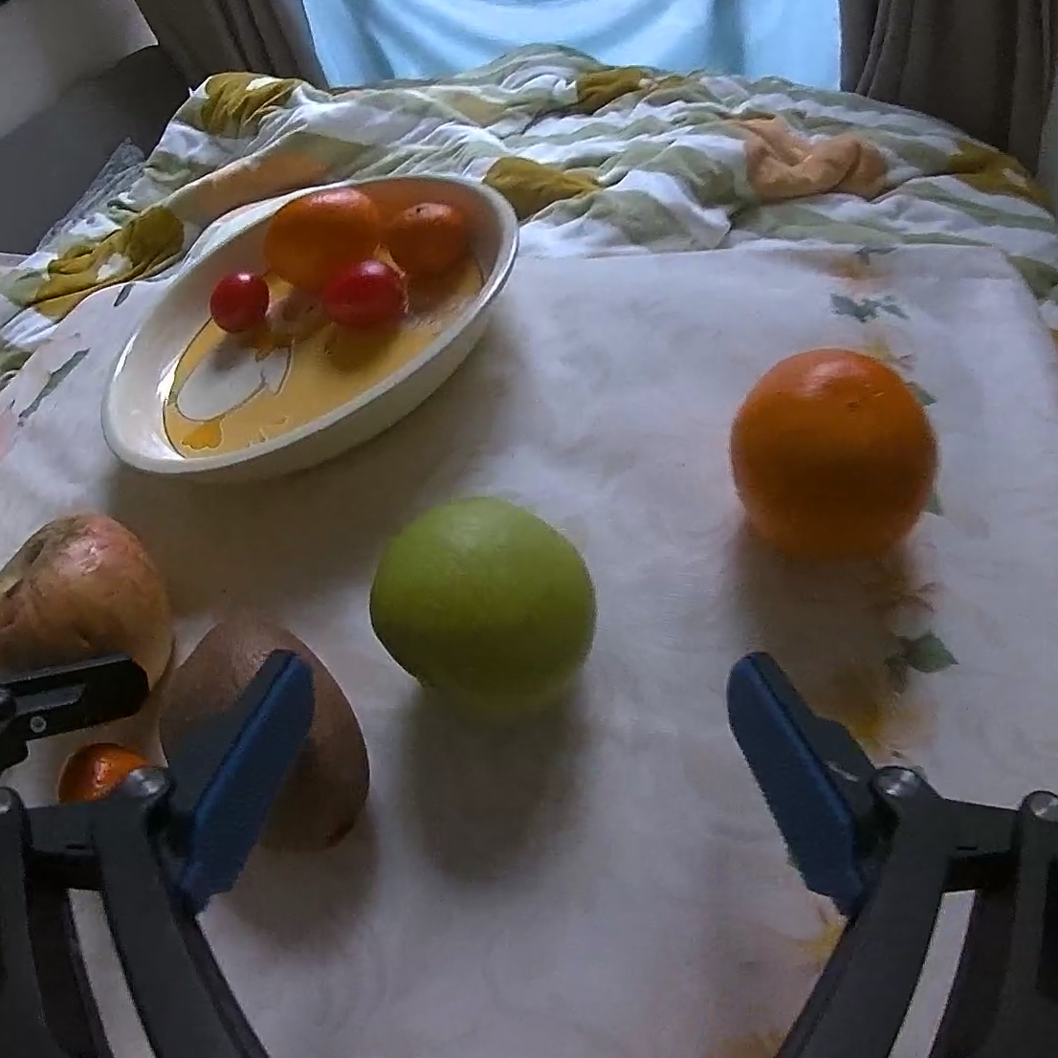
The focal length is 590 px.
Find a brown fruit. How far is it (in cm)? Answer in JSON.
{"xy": [322, 794], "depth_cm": 11.5}
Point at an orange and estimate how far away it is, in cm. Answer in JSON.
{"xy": [832, 444], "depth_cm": 12.3}
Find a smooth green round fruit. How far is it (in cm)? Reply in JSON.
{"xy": [481, 600], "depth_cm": 11.6}
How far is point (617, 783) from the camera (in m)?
0.131
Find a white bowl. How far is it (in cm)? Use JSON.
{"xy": [231, 246], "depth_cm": 27.8}
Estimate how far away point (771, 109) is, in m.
0.672
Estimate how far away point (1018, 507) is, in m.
0.139
